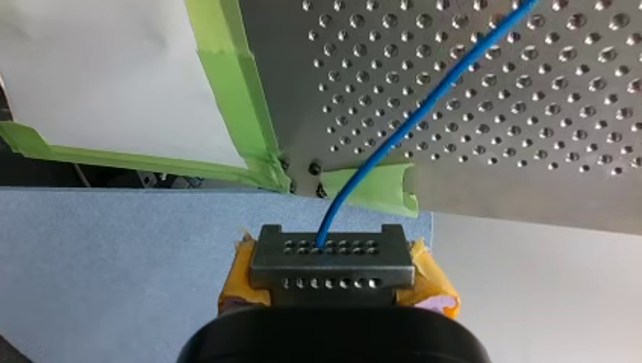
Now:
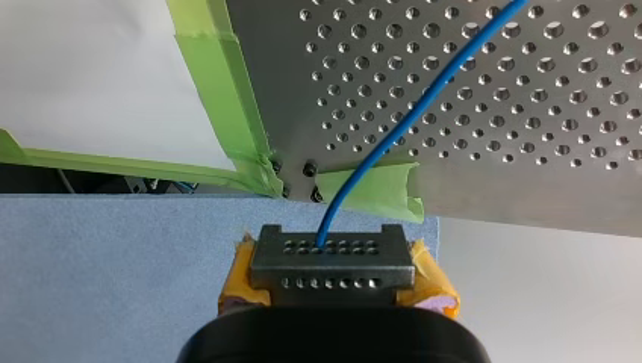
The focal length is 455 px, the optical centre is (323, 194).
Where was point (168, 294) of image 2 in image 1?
[183, 280]
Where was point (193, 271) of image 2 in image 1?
[206, 259]
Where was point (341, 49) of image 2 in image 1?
[344, 64]
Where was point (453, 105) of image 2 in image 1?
[443, 114]
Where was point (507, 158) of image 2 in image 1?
[492, 160]
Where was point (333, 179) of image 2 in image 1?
[337, 176]
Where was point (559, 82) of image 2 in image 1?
[536, 96]
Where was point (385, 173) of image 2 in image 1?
[383, 172]
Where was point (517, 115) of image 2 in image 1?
[500, 124]
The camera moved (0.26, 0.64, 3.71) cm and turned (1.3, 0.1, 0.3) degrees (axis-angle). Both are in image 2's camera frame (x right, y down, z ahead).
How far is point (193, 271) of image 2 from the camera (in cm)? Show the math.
Match in image 1: (206, 259)
Lens distortion: small
Corrected for the turn = (206, 259) rotated by (-1.3, -0.1, -0.3) degrees = (205, 270)
Shift in x = 205 - 193 = 12 px
Pixels from centre = 205 - 323 = -118 px
Depth = (focal length × move right - pixels from centre × move ahead) / shift = (455 × 0.26 - (-118) × 3.71) / 12 = (118.3 - (-437.78)) / 12 = 556.08 / 12 = 46.3 cm
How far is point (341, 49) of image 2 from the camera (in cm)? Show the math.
Match in image 1: (344, 64)
Lens distortion: small
Corrected for the turn = (344, 64) rotated by (-1.3, -0.1, -0.3) degrees = (342, 75)
Shift in y = 75 - 49 = 26 px
Pixels from centre = 75 - 194 = -119 px
Depth = (focal length × move down - pixels from centre × move ahead) / shift = (455 × 0.64 - (-119) × 3.71) / 26 = (291.2 - (-441.49)) / 26 = 732.69 / 26 = 28.2 cm
